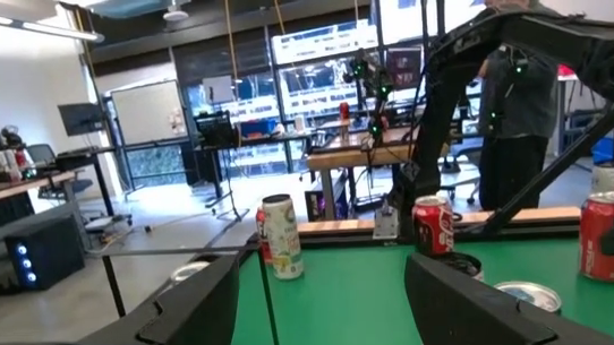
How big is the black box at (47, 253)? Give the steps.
Actual size: about 48.0 cm
Opposite edges: (37, 225), (57, 282)
Size in the image = sqrt((57 - 37)^2 + (282 - 225)^2) = 60 px
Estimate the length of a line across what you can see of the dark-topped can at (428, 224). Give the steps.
Actual size: about 6.1 cm
Opposite edges: (413, 226), (452, 223)
Size in the image = sqrt((452 - 413)^2 + (226 - 223)^2) = 39 px
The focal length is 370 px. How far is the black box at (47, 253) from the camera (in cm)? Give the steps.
Depth = focal length * actual size / size in the image = 370 * 48.0 / 60 = 296.0 cm
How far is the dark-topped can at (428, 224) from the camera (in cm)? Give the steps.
Depth = focal length * actual size / size in the image = 370 * 6.1 / 39 = 57.9 cm
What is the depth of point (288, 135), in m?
3.36
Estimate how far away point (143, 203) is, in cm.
416.5
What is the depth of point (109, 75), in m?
4.12
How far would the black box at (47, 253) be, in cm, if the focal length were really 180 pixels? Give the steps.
Depth = focal length * actual size / size in the image = 180 * 48.0 / 60 = 144.0 cm
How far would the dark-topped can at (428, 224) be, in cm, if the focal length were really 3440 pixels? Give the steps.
Depth = focal length * actual size / size in the image = 3440 * 6.1 / 39 = 538.1 cm
